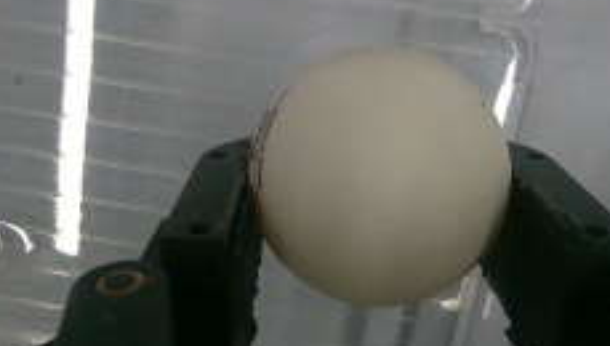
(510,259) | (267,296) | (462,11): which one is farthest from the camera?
(267,296)

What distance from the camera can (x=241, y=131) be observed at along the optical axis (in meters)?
0.148

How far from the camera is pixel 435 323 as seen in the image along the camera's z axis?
6.45 inches

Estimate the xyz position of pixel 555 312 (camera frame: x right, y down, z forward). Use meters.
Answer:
(0.032, 0.018, 0.074)

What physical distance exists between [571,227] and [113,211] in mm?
117

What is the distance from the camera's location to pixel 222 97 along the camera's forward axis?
14.5cm

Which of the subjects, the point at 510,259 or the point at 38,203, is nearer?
the point at 510,259

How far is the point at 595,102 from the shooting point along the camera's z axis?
0.146 m

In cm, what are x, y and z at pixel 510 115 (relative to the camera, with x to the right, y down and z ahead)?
(5.3, -1.5, 14.7)

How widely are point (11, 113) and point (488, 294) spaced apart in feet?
0.446

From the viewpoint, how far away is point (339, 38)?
14.1 cm

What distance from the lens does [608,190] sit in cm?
15.3

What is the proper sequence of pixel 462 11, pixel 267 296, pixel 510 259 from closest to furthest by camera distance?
pixel 510 259
pixel 462 11
pixel 267 296

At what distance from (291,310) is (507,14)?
0.317 feet

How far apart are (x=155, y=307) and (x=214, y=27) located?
3.55 inches

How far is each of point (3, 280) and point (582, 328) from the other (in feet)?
0.483

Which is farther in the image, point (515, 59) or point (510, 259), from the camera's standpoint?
point (515, 59)

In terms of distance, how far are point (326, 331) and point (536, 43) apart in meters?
0.096

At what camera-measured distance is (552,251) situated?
0.076 metres

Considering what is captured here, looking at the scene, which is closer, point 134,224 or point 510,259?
point 510,259

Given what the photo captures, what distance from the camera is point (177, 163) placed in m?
0.150

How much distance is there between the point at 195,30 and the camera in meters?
0.141

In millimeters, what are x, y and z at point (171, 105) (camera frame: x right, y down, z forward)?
(-33, -17, 146)
